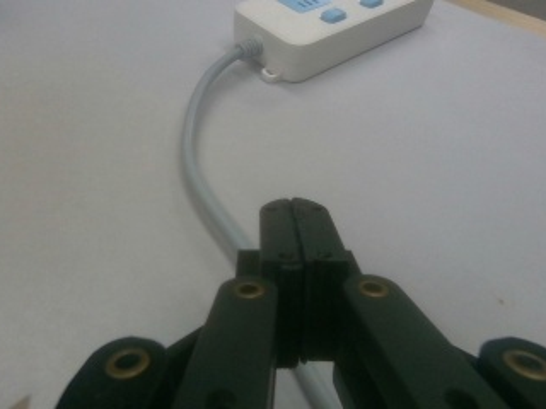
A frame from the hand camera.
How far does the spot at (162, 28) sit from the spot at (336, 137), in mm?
170 millimeters

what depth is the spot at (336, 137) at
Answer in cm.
22.7 centimeters

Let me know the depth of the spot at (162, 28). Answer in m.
0.287 meters

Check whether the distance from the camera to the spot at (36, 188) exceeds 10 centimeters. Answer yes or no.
yes

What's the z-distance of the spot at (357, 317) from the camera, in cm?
6.6 centimeters

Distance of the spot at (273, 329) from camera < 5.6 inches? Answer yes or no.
yes

